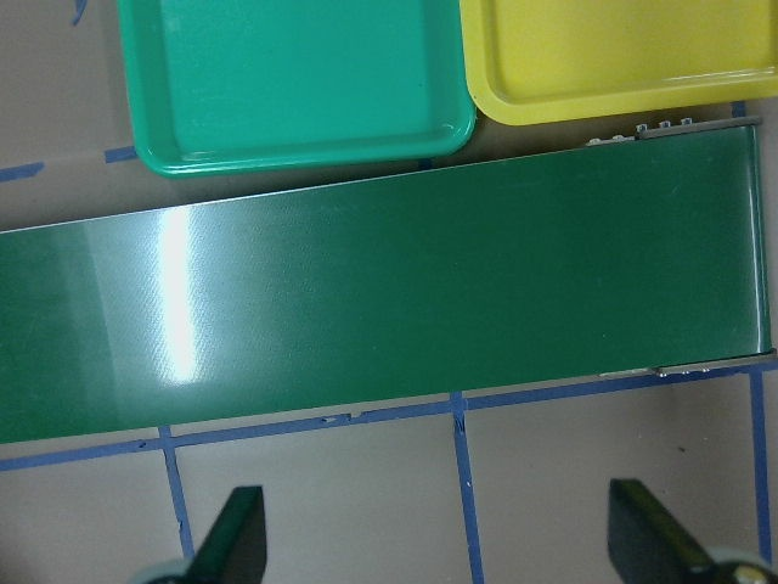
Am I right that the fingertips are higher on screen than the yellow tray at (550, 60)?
No.

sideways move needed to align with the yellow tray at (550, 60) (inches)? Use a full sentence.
Seen from the wrist camera, the yellow tray is offset from the fingertips by 4.1in to the right.

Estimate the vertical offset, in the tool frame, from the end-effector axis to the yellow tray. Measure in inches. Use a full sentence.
In the gripper frame, the vertical correction needed to align with the yellow tray is 7.9in up.

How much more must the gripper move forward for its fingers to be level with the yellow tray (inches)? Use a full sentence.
Along the tool axis, the yellow tray sits beyond the tool tip by 11.2in.

